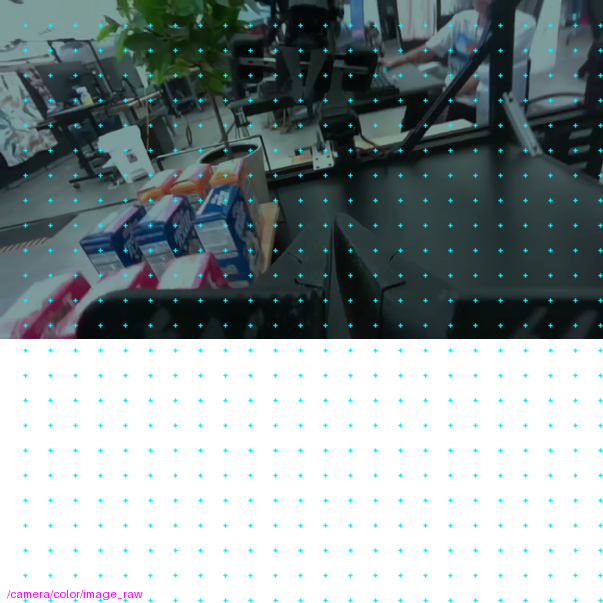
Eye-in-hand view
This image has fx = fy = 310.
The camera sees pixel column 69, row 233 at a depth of 277.7 centimetres.
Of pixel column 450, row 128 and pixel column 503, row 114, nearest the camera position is pixel column 503, row 114.
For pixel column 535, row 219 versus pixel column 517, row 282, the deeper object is pixel column 535, row 219.
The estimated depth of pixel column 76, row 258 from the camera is 236.5 centimetres.
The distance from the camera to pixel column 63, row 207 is 344.4 centimetres.
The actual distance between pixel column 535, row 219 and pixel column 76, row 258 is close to 293.1 centimetres.
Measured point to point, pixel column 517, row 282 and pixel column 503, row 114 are 45.2 centimetres apart.
